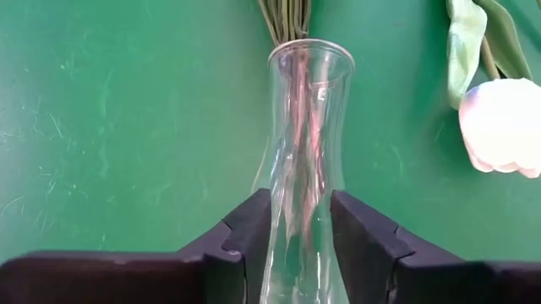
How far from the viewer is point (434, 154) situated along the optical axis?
0.402 feet

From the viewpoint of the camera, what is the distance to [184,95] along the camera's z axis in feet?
0.46

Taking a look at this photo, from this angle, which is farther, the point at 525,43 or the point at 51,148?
the point at 51,148

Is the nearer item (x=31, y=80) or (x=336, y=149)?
(x=336, y=149)

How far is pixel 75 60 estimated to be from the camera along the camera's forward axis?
15.1 cm

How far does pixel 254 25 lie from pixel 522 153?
12.9 cm

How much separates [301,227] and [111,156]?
0.10 m

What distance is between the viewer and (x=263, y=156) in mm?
128

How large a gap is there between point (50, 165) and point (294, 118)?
0.13 m

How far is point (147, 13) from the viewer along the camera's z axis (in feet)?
0.49

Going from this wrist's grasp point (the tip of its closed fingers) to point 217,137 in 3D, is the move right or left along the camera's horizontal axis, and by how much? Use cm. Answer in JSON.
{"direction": "left", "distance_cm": 3.7}

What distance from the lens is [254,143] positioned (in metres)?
0.13

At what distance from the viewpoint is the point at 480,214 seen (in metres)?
0.12

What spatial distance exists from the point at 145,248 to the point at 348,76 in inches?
5.00

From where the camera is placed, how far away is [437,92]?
12.6 cm

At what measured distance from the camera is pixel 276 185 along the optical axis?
4.80 inches

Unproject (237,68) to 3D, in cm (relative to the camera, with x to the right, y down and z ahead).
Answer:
(-1.8, -4.4, 13.8)

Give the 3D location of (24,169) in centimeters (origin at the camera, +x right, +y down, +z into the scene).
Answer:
(-13.3, 0.8, 14.5)

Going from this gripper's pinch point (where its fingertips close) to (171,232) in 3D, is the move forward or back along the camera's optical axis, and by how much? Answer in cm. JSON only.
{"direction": "forward", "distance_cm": 2.1}

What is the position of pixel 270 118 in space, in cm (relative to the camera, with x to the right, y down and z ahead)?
(-0.1, -1.7, 12.9)

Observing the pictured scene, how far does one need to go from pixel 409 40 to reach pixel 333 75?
0.04 meters

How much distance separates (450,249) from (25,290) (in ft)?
0.45

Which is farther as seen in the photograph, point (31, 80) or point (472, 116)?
point (31, 80)

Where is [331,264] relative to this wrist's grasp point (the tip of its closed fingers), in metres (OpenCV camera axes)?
(0.015, 0.027, 0.005)

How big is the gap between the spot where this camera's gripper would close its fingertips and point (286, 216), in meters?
0.01
